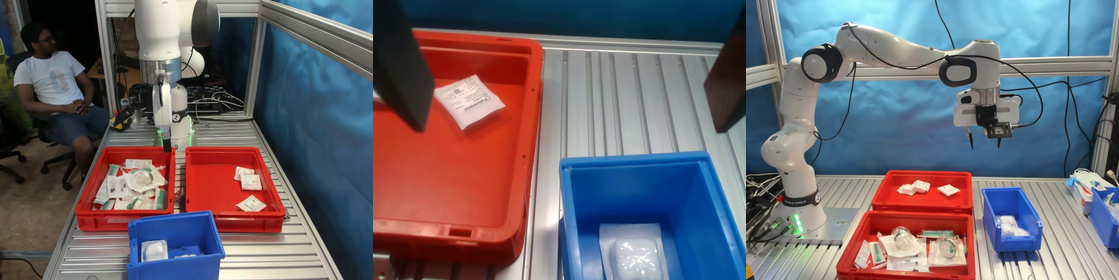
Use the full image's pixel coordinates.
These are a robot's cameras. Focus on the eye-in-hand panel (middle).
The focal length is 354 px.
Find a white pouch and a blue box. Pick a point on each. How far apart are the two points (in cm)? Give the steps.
White pouch: at (636, 257), depth ≈ 38.5 cm
Blue box: at (698, 199), depth ≈ 35.9 cm
Gap across the image ≈ 8.9 cm
Depth gap = 38.5 - 35.9 = 2.6 cm
Distance = sqrt(gap across the image^2 + depth gap^2) = sqrt(8.9^2 + 2.6^2) = 9.3 cm
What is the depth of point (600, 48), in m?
0.63
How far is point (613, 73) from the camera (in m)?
0.60
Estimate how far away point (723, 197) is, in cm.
33.2
